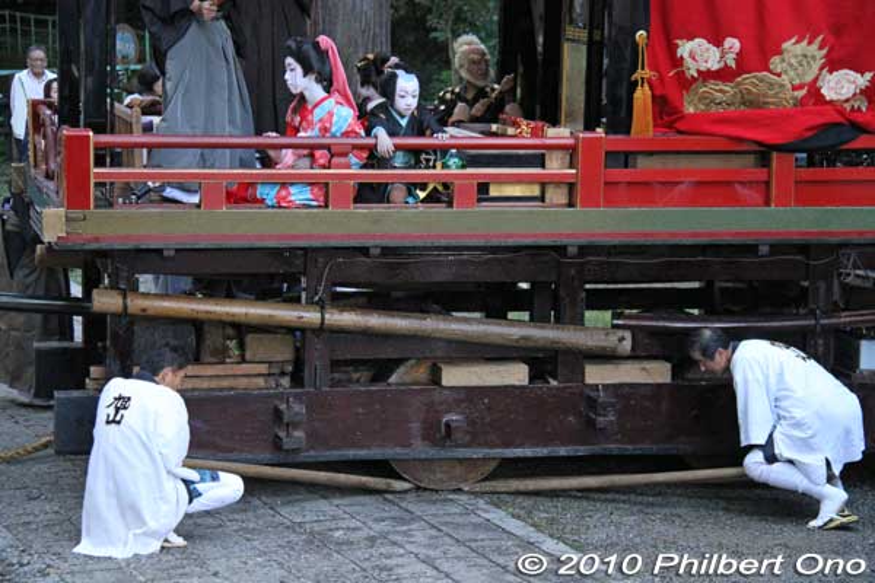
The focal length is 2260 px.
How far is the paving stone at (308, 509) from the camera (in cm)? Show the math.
Edge pixels: (276, 508), (349, 516)
Real size ≈ 36.3 cm
Size in pixels = √((349 − 276)² + (516 − 508)²) = 73 px
Depth = focal length × real size ÷ size in pixels = 2260 × 36.3 ÷ 73 = 1123.8 cm
